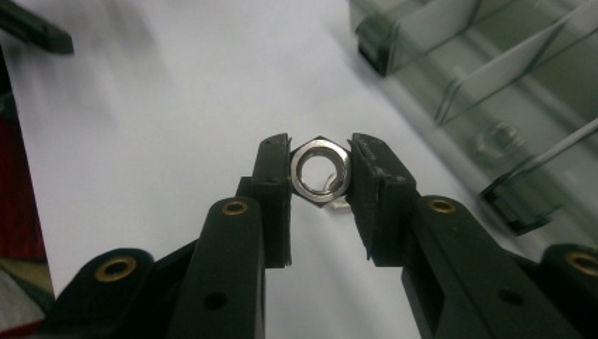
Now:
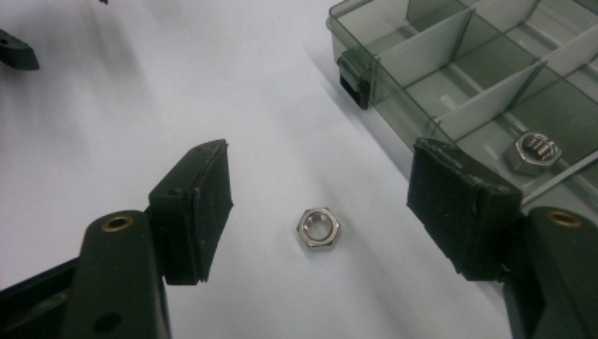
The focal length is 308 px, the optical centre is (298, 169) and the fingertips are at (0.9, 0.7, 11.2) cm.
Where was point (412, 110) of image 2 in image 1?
[431, 76]
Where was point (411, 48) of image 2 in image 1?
[430, 14]
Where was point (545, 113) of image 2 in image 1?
[564, 76]
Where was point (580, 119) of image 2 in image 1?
out of view
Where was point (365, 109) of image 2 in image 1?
[384, 76]
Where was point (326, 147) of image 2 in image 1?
[346, 116]
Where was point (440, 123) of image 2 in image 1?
[459, 88]
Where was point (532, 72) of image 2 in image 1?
[551, 34]
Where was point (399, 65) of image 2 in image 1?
[419, 31]
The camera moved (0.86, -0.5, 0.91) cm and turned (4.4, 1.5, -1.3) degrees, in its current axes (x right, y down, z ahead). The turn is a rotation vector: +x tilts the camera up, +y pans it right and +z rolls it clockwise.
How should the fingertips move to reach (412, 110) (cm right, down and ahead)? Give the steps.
Same point in image 1: (431, 76)
Lens distortion: small
Without the rotation = (431, 76) rotated by (-4.4, -1.5, 1.3) degrees = (421, 105)
Shift in x = 421 − 412 = 9 px, too small to triangulate
Depth by eye ≈ 15.2 cm
Right of the camera = (x − centre x) × depth ÷ focal length = (412 − 298) × 15.2 ÷ 308 = 5.6 cm
Down from the camera = (y − centre y) × depth ÷ focal length = (110 − 169) × 15.2 ÷ 308 = -2.9 cm
From the fingertips = (right, down, depth) − fingertips = (5.6, -2.9, 15.2) − (0.9, 0.7, 11.2) = (4.7, -3.6, 4.0) cm
Between the fingers? no
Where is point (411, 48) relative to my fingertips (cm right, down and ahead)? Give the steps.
Same point in image 1: (430, 14)
Lens distortion: small
Without the rotation = (430, 14) rotated by (-4.4, -1.5, 1.3) degrees = (419, 47)
Shift in x = 419 − 411 = 8 px, too small to triangulate
Depth by eye ≈ 17.1 cm
Right of the camera = (x − centre x) × depth ÷ focal length = (411 − 298) × 17.1 ÷ 308 = 6.3 cm
Down from the camera = (y − centre y) × depth ÷ focal length = (48 − 169) × 17.1 ÷ 308 = -6.7 cm
From the fingertips = (right, down, depth) − fingertips = (6.3, -6.7, 17.1) − (0.9, 0.7, 11.2) = (5.4, -7.4, 5.9) cm
Between the fingers? no
